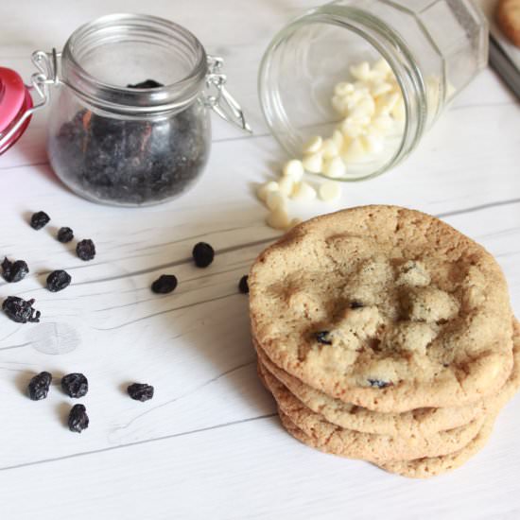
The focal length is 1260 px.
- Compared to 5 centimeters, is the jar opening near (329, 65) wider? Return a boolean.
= True
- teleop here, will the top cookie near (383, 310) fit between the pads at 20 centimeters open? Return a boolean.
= True
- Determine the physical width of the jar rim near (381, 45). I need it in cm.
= 6.8
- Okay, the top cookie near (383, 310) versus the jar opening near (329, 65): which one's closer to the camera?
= top cookie
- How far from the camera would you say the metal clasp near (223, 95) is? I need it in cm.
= 51.3
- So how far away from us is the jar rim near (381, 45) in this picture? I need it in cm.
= 49.5
